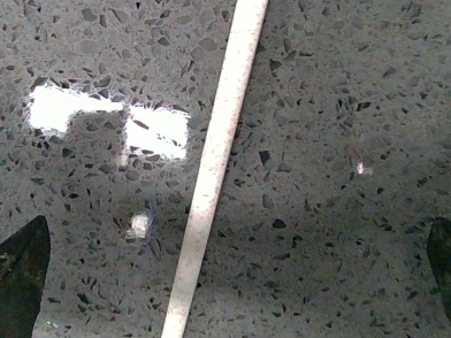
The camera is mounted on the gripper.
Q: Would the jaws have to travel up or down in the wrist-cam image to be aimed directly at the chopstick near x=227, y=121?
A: Up.
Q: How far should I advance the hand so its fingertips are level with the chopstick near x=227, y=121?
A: About 0.6 inches.
